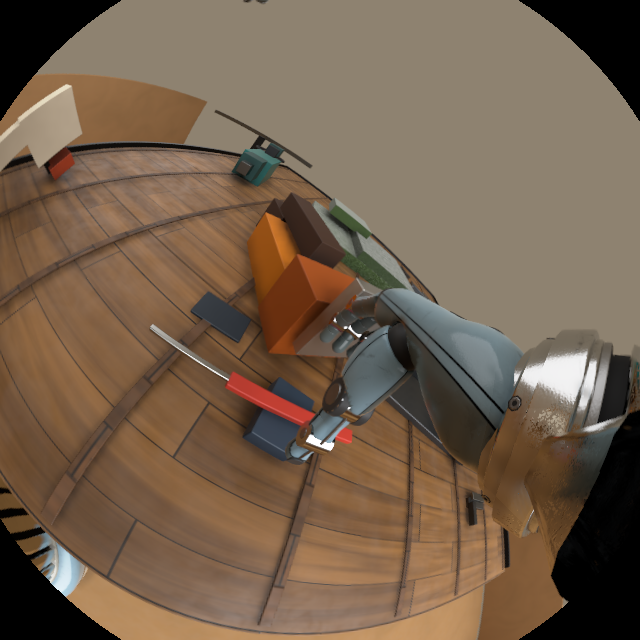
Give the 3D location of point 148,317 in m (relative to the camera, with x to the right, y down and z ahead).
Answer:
(-0.220, -0.003, 0.234)

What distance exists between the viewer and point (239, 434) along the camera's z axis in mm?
227

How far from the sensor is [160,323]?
0.795 ft

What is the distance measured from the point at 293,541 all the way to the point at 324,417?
19.3cm

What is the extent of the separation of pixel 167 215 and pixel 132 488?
0.475m

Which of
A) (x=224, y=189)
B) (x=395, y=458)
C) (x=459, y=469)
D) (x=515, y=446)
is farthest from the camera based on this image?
(x=224, y=189)

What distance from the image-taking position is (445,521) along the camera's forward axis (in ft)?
0.985

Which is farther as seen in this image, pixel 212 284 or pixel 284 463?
pixel 212 284

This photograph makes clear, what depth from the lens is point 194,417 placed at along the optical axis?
205 millimetres

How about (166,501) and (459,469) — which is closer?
(166,501)

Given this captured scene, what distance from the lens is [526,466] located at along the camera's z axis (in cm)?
2.6

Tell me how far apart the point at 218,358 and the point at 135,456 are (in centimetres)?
16.4

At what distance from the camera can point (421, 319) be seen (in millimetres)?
92

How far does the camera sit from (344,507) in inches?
9.17

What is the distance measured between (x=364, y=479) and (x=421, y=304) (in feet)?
1.023

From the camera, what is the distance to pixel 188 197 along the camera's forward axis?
457 millimetres

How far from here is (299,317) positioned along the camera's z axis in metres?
0.280

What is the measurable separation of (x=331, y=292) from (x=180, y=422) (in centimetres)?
24.2

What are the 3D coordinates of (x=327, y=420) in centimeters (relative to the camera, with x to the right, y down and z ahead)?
(0.4, 5.8, 12.1)

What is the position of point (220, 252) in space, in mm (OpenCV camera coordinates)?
(-199, -135, 411)

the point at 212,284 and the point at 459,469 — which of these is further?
the point at 459,469

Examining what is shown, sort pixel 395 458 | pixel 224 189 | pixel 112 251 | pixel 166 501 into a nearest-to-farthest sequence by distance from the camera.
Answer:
pixel 166 501 < pixel 112 251 < pixel 395 458 < pixel 224 189

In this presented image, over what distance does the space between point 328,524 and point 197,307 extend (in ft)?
1.127
